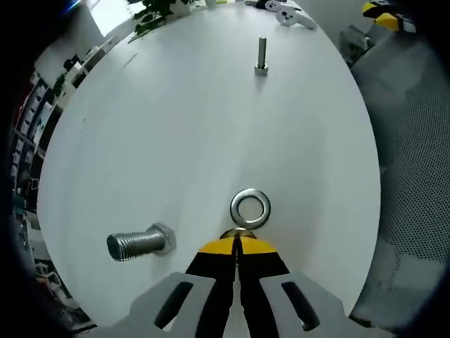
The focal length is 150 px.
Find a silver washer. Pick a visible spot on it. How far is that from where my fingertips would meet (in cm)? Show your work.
Where the fingertips would meet: at (231, 229), depth ~ 12.4 cm
Silver washer: at (250, 193), depth ~ 13.4 cm
Ahead = object depth - fingertip depth = 13.4 - 12.4 = 1.0 cm
Right of the fingertips ~ 1.7 cm
Down from the fingertips ~ -3.1 cm
Total distance = sqrt(ahead**2 + right**2 + down**2) = sqrt(1.0**2 + 1.7**2 + (-3.1)**2) = 3.7 cm
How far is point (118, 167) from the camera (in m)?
0.154
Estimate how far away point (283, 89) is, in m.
0.168
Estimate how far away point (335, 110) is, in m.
0.155
